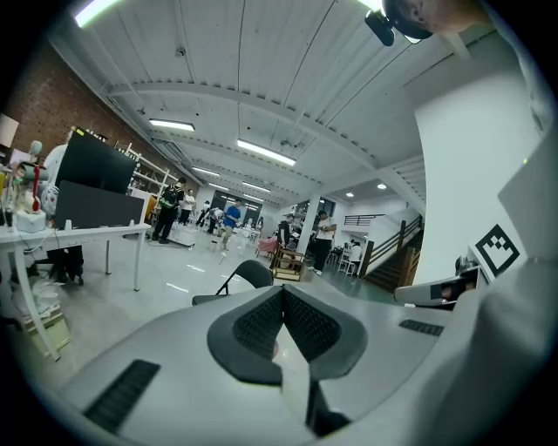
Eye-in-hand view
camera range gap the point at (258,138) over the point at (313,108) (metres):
1.12
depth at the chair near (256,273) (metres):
1.05
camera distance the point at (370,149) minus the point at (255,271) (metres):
0.85
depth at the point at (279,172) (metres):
3.74
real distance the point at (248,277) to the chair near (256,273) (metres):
0.09
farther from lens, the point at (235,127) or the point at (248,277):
point at (235,127)
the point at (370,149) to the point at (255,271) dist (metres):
2.62
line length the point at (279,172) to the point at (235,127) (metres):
1.73
